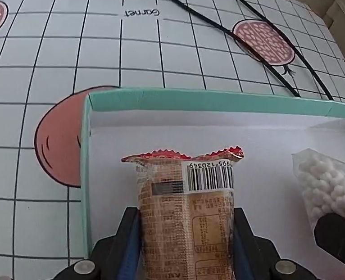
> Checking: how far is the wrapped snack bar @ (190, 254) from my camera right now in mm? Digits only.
105
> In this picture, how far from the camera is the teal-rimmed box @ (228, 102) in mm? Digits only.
155
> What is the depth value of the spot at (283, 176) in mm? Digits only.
166
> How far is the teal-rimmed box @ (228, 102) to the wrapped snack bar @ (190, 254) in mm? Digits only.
88
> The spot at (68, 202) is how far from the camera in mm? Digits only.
133
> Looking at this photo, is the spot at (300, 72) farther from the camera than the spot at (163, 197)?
yes
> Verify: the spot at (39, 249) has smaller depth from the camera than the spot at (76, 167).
yes
